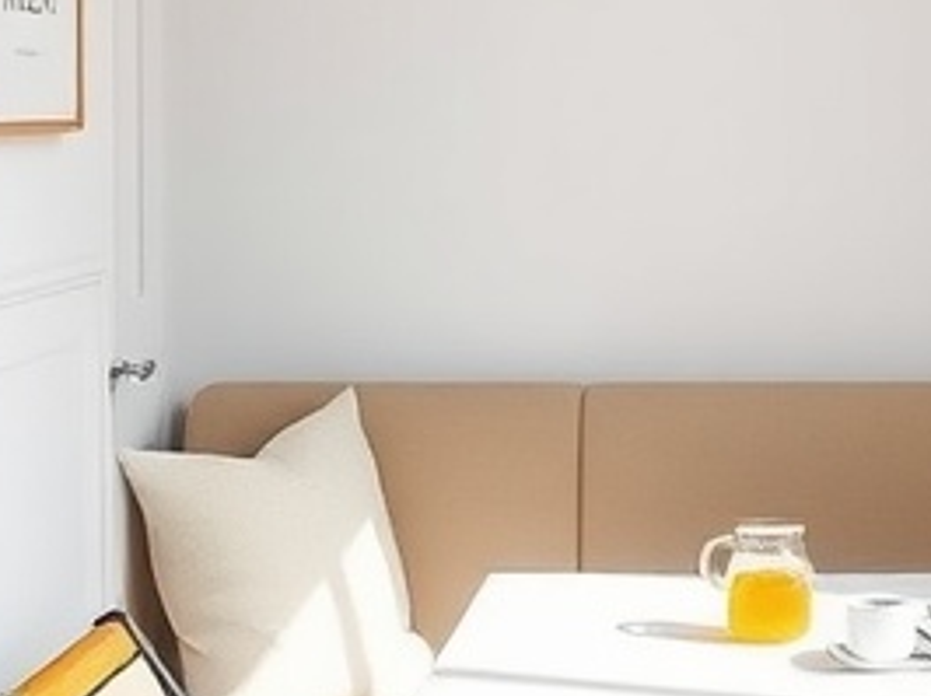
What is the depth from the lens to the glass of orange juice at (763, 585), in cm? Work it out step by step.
Edge pixels: (759, 523), (759, 646)
Actual size across the view: about 12.8 cm
Apparent size = 646 - 523 = 123 px
Focal length: about 2760 px
Depth = focal length * actual size / apparent size = 2760 * 12.8 / 123 = 287.2 cm
